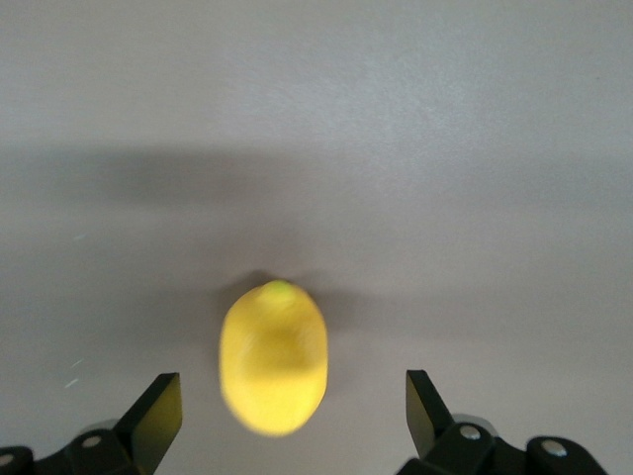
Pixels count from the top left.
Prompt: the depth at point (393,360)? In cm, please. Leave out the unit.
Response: 25.8

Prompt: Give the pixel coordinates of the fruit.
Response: (293,401)

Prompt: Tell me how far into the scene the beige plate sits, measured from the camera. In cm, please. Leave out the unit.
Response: No beige plate in view.

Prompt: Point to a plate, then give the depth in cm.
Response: Not in view.

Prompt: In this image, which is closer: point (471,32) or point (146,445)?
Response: point (146,445)

